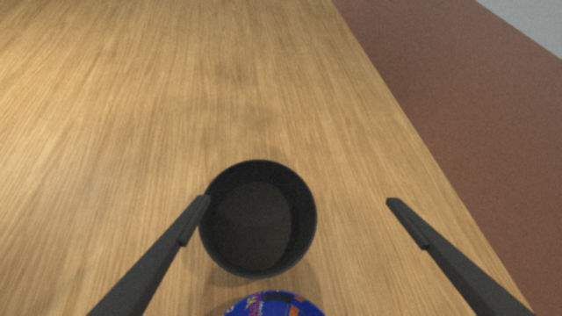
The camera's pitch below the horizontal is 57°.
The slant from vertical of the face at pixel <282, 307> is 48°.
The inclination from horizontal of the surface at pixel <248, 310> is 46°.
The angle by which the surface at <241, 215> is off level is 0°.
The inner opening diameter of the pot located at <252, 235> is 6.0 in.
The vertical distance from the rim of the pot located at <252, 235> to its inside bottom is 2.4 in.
